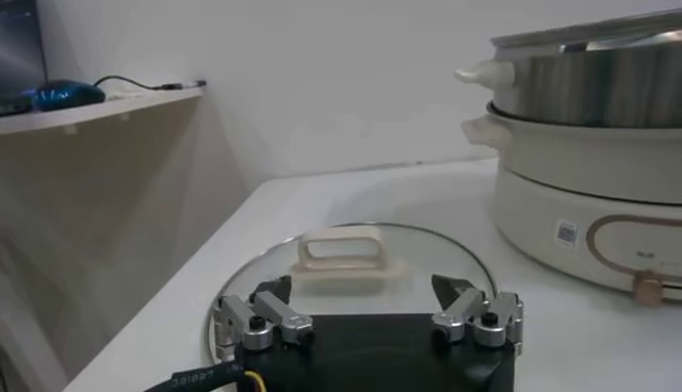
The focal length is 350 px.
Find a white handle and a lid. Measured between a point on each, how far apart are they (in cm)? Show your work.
White handle: at (493, 74), depth ~ 32.2 cm
Lid: at (360, 268), depth ~ 33.7 cm
Difference across the image ~ 22.0 cm
Depth difference = 33.7 - 32.2 = 1.5 cm
Distance = sqrt(difference across the image**2 + depth difference**2) = sqrt(22.0**2 + 1.5**2) = 22.1 cm
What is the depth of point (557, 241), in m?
0.317
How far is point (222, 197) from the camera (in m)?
0.785
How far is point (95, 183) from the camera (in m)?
0.809
